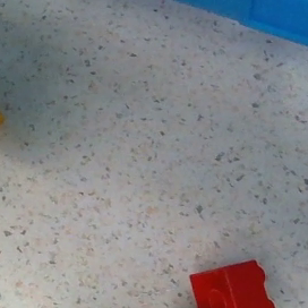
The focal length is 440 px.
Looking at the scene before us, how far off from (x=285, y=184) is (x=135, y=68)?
0.358 ft

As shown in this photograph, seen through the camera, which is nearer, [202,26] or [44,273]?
[44,273]

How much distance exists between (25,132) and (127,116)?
6.3cm

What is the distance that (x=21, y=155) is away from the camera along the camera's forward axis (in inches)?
10.24

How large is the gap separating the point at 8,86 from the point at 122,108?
0.244ft

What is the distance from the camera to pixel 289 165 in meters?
0.251

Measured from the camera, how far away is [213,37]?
27.4 cm

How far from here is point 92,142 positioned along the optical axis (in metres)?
0.260

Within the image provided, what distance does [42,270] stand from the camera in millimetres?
241

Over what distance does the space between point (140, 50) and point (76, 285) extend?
14.4 cm

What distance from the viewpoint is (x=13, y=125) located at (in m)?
0.266

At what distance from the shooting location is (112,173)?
0.255 meters

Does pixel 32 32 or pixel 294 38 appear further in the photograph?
pixel 32 32

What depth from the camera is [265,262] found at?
0.780ft

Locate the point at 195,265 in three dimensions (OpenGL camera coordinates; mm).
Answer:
(22, -60, -239)

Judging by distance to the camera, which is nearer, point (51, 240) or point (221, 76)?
point (51, 240)

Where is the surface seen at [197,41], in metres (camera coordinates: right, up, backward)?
(0.025, 0.067, -0.274)
